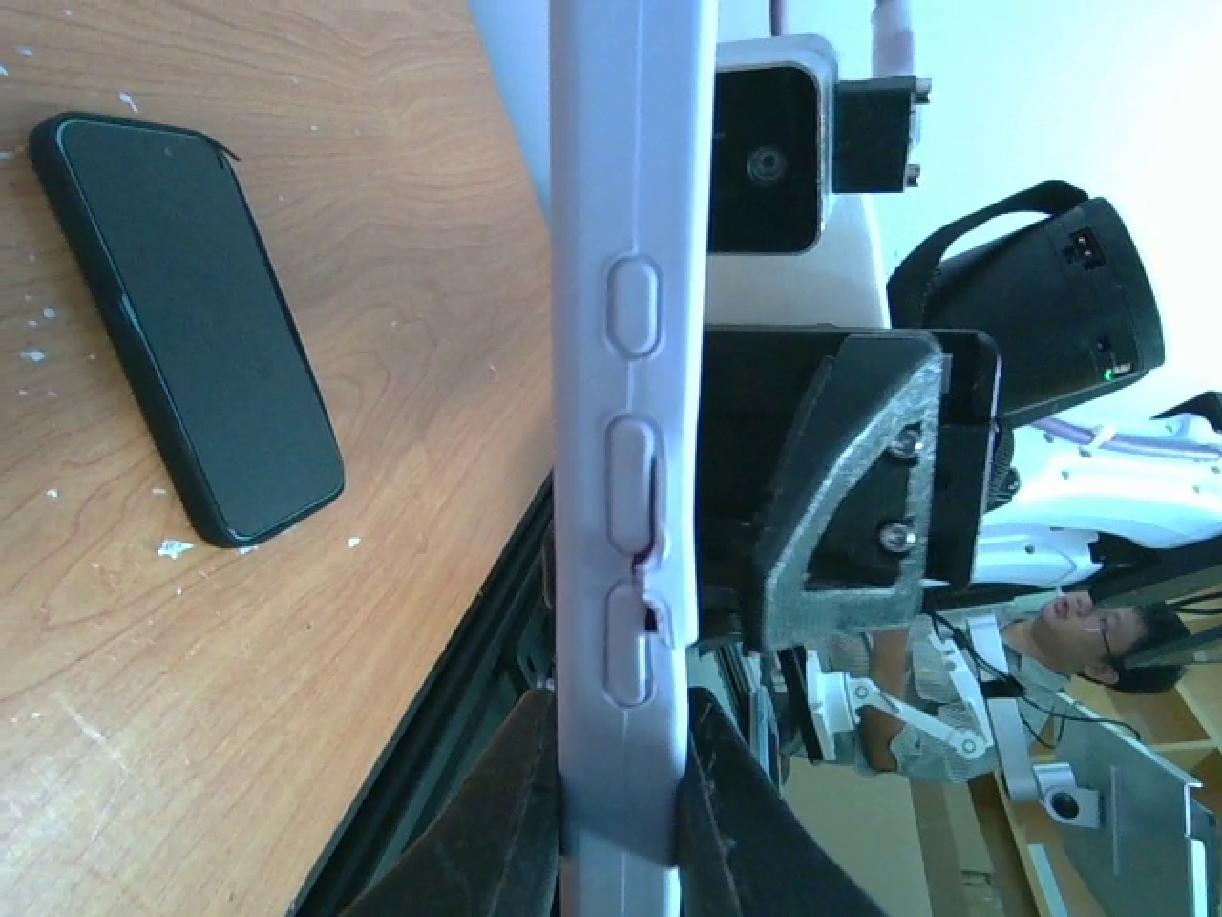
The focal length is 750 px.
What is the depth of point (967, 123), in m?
0.622
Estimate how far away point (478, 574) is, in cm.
43.3
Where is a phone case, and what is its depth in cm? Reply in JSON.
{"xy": [298, 488], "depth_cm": 29.2}
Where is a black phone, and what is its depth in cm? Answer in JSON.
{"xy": [149, 209], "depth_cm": 25.3}
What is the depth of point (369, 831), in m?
0.306
